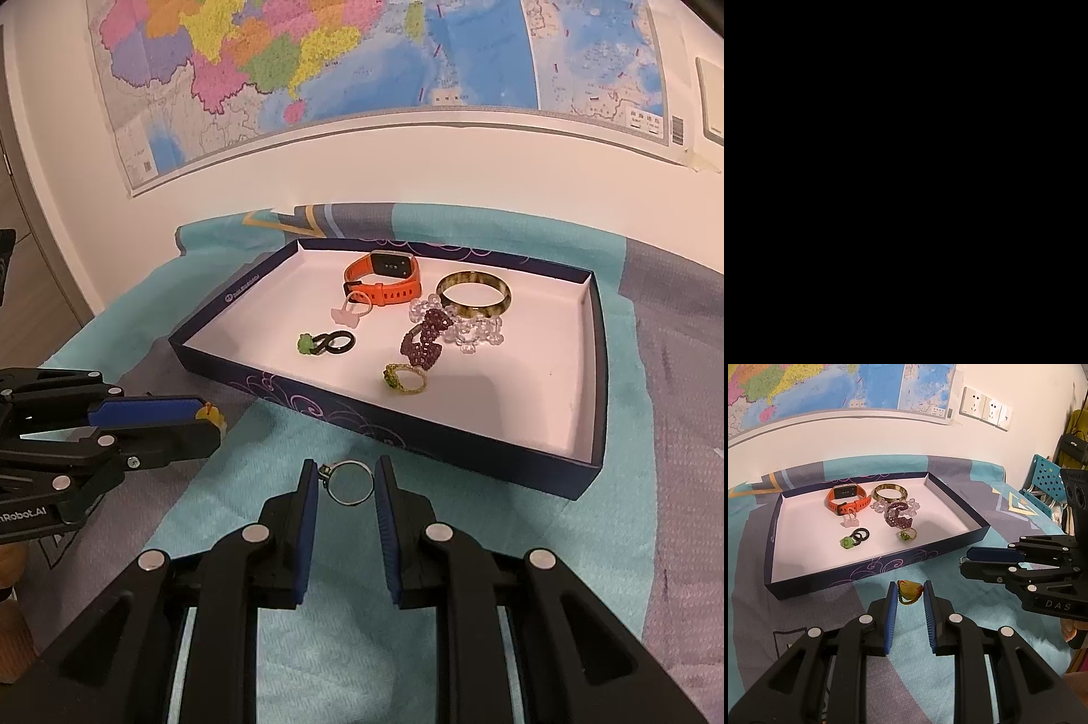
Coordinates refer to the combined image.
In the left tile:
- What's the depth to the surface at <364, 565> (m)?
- 0.132 m
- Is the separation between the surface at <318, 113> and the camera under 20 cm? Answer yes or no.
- no
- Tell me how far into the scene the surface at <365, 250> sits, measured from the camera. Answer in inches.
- 12.8 in
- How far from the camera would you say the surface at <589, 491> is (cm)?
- 13.5 cm
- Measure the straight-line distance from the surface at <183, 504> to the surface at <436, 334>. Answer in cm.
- 19.8 cm
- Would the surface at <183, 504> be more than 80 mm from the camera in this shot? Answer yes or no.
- yes
